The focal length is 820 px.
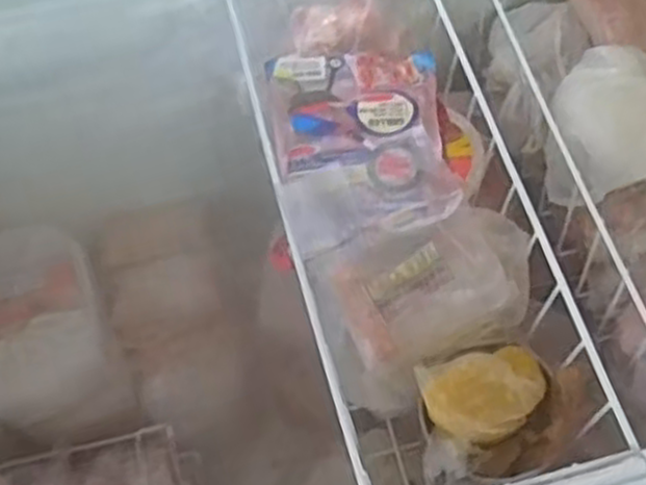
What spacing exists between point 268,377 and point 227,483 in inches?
5.92

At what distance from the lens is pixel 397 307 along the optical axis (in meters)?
0.661

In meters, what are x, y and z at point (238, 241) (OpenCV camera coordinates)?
(-0.110, -0.001, 1.078)

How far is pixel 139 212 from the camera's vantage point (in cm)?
105.5

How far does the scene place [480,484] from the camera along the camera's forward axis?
64.8cm

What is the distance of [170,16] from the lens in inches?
33.55

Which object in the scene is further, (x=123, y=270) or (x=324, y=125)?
(x=123, y=270)

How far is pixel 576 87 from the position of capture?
738mm

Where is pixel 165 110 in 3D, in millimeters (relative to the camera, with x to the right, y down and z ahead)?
(-185, -155, 974)

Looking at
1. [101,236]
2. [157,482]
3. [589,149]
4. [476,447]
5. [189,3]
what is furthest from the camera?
[101,236]

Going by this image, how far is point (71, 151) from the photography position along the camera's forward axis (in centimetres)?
98.7

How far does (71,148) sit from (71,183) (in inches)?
1.96

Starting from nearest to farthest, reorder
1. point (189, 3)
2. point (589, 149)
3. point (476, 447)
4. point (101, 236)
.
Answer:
point (476, 447)
point (589, 149)
point (189, 3)
point (101, 236)

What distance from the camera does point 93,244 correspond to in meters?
1.054

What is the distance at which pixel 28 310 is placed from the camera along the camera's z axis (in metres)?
0.992

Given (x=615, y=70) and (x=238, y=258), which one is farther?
(x=238, y=258)

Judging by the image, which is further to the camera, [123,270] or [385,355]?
[123,270]

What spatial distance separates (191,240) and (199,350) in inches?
5.77

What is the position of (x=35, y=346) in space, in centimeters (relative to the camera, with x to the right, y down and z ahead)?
(-34.3, 12.4, 99.2)

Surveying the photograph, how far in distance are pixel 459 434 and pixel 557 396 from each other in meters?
0.091

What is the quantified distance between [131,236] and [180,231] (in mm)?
62

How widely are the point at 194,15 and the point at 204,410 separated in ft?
1.714

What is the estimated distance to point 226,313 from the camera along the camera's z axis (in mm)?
1098
